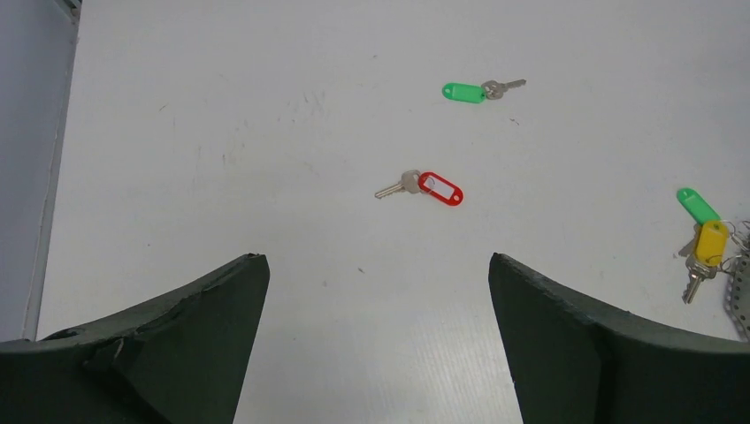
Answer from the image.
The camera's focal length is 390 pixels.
Query: Sweeping your eyes across this photo in one direction, from which side, left or right, should you start so that the red-tagged key @ (439,187) is seen before the yellow tag @ (715,233)?
Result: left
Query: To find the yellow tag @ (715,233) in the image after spotting the red-tagged key @ (439,187), should I look right or left?
Result: right
